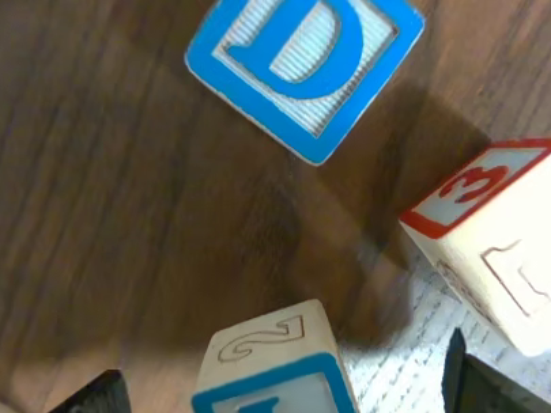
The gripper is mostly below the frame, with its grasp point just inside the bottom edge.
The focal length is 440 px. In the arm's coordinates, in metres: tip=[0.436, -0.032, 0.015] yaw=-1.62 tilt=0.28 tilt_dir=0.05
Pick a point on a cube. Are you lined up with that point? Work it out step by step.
Cube: pixel (523, 231)
Where the gripper would land: (277, 404)
Error right in the image: about 0.045 m
Error up in the image: about 0.039 m
Image right, in the arm's axes = (cos(yaw), sin(yaw)) = (cos(-1.62), sin(-1.62)) = (-0.049, -0.999)
Image up, in the arm's axes = (-sin(yaw), cos(yaw)) = (0.999, -0.049)
Move = error right * image right + error up * image up = 0.045 * (-0.049, -0.999) + 0.039 * (0.999, -0.049) = (0.037, -0.047) m
New position = tip + move = (0.436, -0.032) + (0.037, -0.047) = (0.473, -0.079) m
Length of the move = sqrt(0.037^2 + (-0.047)^2) = 0.060 m
Lined up (within 0.02 m)? 0.060 >= 0.02, so no
